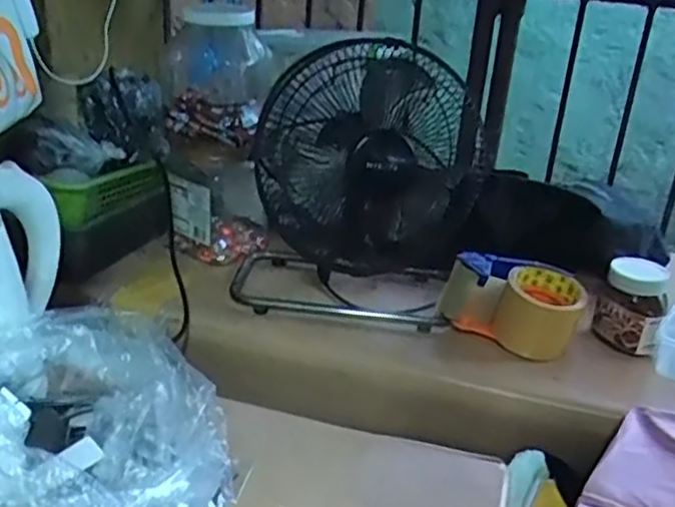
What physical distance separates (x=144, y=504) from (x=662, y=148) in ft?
8.26

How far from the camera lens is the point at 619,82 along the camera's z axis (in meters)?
2.60

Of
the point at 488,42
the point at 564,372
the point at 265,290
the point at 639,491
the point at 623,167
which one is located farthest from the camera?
the point at 623,167

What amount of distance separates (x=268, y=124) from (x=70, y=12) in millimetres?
490

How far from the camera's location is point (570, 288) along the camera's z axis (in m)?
0.84

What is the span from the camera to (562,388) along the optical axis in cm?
75.8

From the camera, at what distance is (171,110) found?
912 millimetres

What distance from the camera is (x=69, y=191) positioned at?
86.3 cm

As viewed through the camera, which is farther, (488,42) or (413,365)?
(488,42)

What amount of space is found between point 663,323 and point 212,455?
0.55 metres

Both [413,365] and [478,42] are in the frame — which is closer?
[413,365]

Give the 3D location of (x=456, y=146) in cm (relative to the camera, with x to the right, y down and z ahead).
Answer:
(15.6, -14.0, 91.4)

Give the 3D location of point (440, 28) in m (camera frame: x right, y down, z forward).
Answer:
(0.371, -0.812, 2.518)

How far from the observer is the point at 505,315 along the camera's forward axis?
817 mm

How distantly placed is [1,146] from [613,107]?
93.71 inches

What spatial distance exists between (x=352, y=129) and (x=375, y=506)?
416 mm

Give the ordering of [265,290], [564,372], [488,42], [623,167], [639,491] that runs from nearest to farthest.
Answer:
[639,491] → [564,372] → [265,290] → [488,42] → [623,167]

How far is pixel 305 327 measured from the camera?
33.55 inches

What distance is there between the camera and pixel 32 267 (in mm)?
671

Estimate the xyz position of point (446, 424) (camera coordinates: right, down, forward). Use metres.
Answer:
(0.125, 0.196, 0.802)

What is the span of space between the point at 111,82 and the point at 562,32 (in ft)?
5.80

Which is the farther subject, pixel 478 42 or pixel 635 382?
pixel 478 42

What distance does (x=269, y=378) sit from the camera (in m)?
0.84
